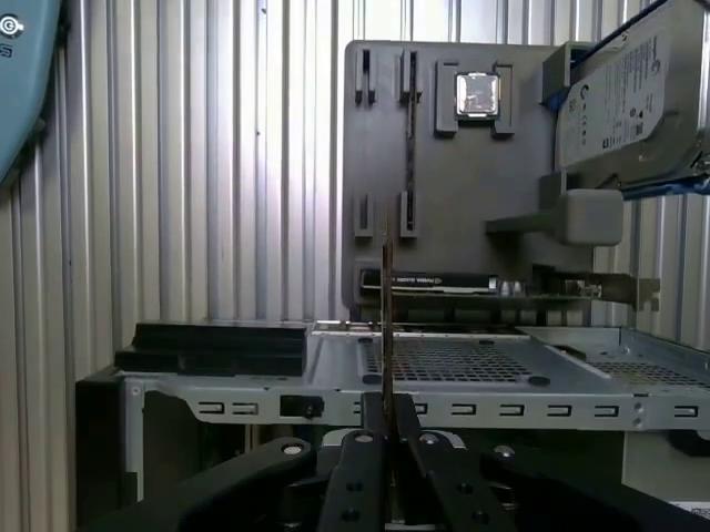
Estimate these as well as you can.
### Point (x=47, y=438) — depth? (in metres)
It's about 0.363 metres away.

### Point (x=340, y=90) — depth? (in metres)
It's about 0.355 metres away.

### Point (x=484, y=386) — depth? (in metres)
It's about 0.207 metres away.

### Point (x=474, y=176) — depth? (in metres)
It's about 0.354 metres away.

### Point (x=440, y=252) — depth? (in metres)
It's about 0.356 metres away.

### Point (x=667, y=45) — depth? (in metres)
It's about 0.235 metres away.

